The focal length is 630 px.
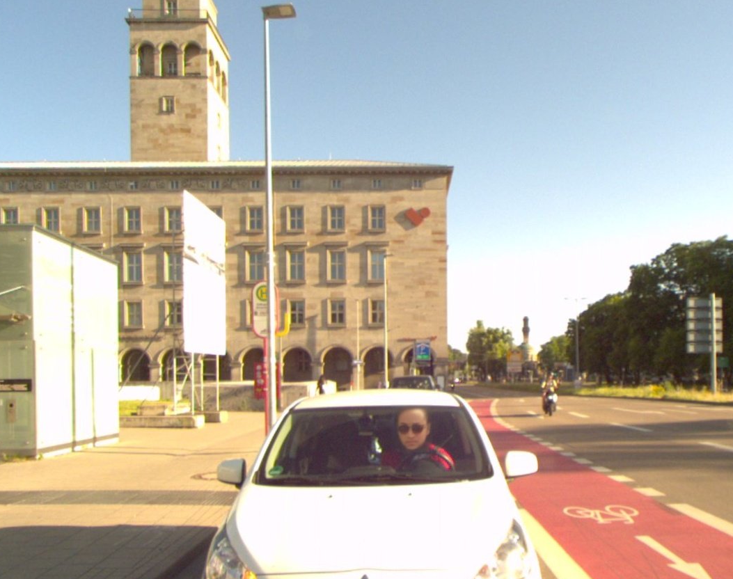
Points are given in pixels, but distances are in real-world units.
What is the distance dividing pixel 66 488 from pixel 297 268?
54.3 meters

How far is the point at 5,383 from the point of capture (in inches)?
466

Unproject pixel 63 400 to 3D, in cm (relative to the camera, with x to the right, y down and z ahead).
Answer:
(-581, 221, 1264)

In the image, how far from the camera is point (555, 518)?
6.88 m

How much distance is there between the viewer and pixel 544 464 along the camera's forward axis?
36.3 ft

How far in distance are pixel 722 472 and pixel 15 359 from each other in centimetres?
1222

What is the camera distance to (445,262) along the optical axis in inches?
2228

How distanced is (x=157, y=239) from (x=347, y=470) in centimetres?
5721

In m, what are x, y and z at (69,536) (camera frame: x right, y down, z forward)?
(-3.03, 2.56, 6.51)

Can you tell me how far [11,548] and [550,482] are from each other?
22.7 feet

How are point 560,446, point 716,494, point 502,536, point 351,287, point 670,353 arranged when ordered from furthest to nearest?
point 670,353
point 351,287
point 560,446
point 716,494
point 502,536

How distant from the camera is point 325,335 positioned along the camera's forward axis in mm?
56484

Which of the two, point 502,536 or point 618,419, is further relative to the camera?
point 618,419

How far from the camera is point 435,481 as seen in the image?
4.22m

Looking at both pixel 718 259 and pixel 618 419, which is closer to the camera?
pixel 618 419

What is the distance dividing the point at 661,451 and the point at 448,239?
45449mm

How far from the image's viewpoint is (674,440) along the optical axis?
14.0 meters

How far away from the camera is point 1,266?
11987mm

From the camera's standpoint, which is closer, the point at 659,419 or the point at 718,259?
the point at 659,419

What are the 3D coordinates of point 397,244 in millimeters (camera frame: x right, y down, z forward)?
(3053, -3683, 57098)

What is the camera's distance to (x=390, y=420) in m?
4.17

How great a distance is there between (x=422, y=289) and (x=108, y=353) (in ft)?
142

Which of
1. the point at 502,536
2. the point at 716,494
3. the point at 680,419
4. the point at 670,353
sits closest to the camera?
the point at 502,536
